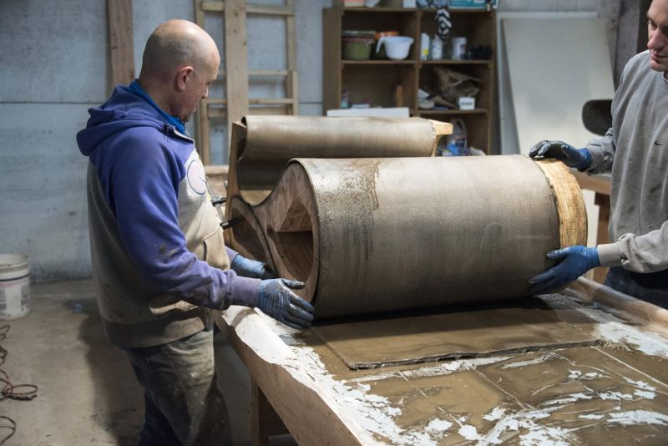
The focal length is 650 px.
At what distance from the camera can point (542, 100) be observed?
5.78 meters

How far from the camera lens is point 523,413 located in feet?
4.70

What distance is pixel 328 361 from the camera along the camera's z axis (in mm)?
1684

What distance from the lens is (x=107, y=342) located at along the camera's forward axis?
405 centimetres

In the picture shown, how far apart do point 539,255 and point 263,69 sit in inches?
150

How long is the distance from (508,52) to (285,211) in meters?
4.23

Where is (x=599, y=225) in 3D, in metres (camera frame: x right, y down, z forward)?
(1.61, 0.01, 3.97)

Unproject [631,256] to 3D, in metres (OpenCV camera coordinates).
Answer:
(0.94, 0.11, 2.06)

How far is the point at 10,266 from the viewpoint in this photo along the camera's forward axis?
13.8 feet

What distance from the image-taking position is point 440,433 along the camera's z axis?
134cm

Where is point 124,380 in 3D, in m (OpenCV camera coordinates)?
(-1.13, 0.85, 3.52)

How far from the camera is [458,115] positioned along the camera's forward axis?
593 centimetres

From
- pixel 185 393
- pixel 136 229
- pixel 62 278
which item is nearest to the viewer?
pixel 136 229

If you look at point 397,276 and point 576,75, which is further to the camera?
point 576,75

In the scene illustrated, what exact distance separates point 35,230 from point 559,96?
14.9ft

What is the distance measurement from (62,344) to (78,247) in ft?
4.58

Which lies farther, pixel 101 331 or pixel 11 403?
pixel 101 331

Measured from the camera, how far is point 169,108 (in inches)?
75.3

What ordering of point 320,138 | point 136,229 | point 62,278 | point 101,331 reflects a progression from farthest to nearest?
point 62,278 > point 101,331 > point 320,138 > point 136,229

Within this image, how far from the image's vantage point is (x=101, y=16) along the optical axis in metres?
4.94

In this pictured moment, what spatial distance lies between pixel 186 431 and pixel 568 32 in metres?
5.27

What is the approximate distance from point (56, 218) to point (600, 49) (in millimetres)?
4950
